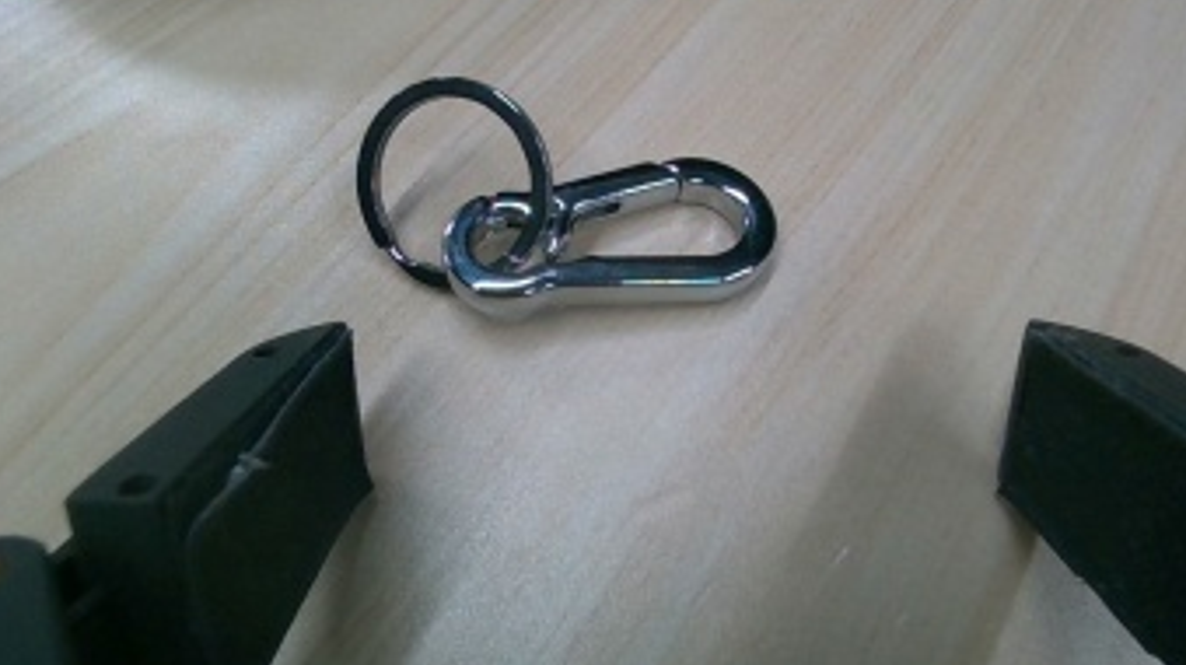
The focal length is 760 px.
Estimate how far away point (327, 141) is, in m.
0.13
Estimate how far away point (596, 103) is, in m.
0.13
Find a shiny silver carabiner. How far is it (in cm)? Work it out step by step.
Position in the image: (596, 281)
Endpoints: (444, 251), (775, 222)
Span in pixels = sqrt((775 - 444)^2 + (251 - 222)^2) = 332 px
Actual span ≈ 4.9 cm
Distance from the camera = focal length * actual span / span in pixels = 760 * 4.9 / 332 = 11.2 cm
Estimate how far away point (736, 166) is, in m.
0.13
